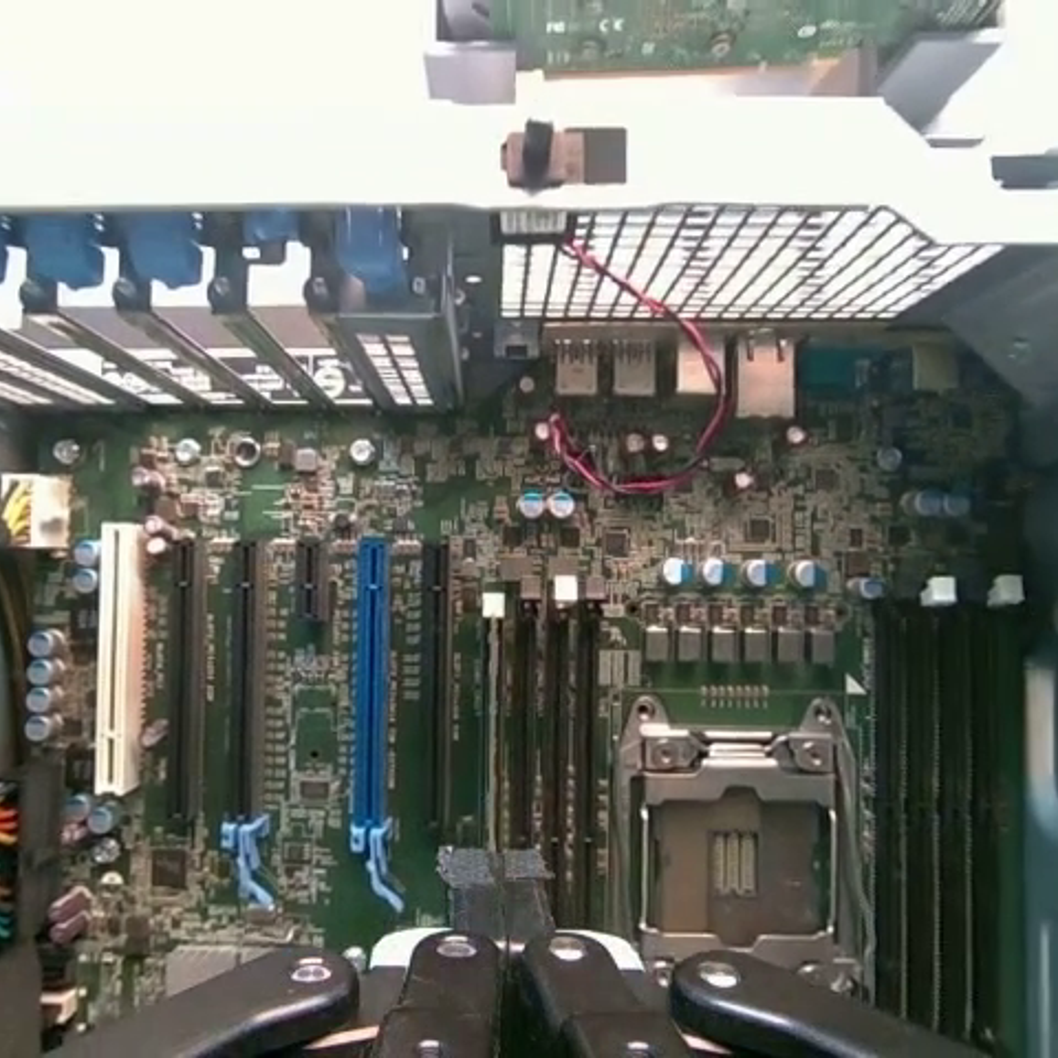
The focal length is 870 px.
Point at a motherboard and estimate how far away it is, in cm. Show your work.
Pixel: (358, 644)
Edge pixels: (33, 679), (997, 674)
Size in pixels = √((997 - 33)² + (679 - 674)²) = 964 px
Real size ≈ 30.8 cm
Depth = focal length × real size / size in pixels = 870 × 30.8 / 964 = 27.8 cm
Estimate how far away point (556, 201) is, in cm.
13.7
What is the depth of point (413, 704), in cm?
28.2
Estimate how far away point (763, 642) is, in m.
0.273
